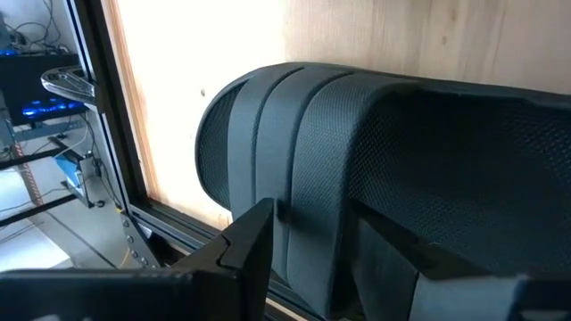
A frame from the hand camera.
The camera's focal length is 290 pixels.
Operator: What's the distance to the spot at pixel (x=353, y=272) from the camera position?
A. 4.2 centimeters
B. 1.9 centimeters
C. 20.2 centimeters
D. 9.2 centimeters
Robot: D
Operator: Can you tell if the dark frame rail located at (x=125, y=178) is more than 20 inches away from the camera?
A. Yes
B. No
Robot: B
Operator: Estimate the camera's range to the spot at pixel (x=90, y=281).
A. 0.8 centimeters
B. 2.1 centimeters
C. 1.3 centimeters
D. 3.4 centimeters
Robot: D
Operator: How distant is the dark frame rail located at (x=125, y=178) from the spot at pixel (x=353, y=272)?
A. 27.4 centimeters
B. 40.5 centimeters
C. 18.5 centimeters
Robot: A
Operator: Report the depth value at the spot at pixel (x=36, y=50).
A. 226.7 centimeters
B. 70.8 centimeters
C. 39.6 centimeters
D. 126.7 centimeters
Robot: A
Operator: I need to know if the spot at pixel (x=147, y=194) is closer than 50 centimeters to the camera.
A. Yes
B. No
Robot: A
